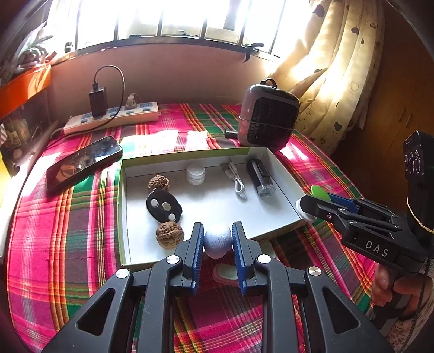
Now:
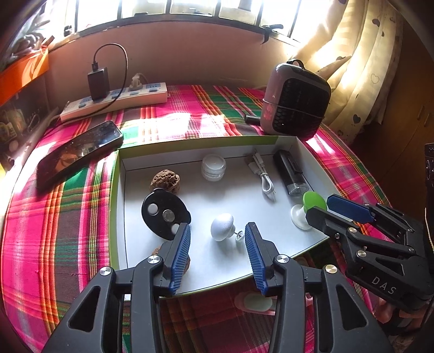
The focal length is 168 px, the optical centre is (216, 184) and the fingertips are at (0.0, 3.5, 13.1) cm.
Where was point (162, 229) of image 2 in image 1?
[161, 217]
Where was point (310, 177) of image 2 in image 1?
[278, 179]
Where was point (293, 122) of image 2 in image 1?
[265, 134]
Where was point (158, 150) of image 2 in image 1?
[153, 161]
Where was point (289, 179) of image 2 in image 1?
[258, 182]
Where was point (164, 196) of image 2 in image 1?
[162, 193]
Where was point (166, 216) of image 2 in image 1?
[164, 206]
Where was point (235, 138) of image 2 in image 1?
[214, 151]
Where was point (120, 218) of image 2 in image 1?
[123, 213]
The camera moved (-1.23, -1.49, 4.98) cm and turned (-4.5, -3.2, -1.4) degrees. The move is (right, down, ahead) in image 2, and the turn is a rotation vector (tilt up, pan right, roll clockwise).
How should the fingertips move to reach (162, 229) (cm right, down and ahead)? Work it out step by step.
In image 1: (161, 217)
Lens distortion: small
Corrected for the turn = (161, 217) rotated by (4.5, 3.2, 1.4) degrees = (171, 202)
Disparity in y = 202 − 229 = -27 px
Pixels from centre = 202 − 184 = 18 px
Depth = (focal length × move down − pixels from centre × move ahead) ÷ disparity = (168 × (-1.49) − 18 × 4.98) ÷ (-27) = (-250.32 − 89.64) ÷ (-27) = -339.96 ÷ (-27) = 12.6 cm
Right of the camera ≈ -4.3 cm
Down from the camera ≈ 3.6 cm
From the fingertips = (right, down, depth) − fingertips = (-4.3, 3.6, 12.6) − (0.0, 3.5, 13.1) = (-4.3, 0.1, -0.5) cm
Between the fingers? maybe
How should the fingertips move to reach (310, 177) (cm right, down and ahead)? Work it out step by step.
In image 1: (278, 179)
Lens distortion: too large to triangulate
Depth ≈ 20.8 cm
Right of the camera ≈ 13.0 cm
Down from the camera ≈ -1.0 cm
From the fingertips = (right, down, depth) − fingertips = (13.0, -1.0, 20.8) − (0.0, 3.5, 13.1) = (13.0, -4.5, 7.7) cm
Between the fingers? no
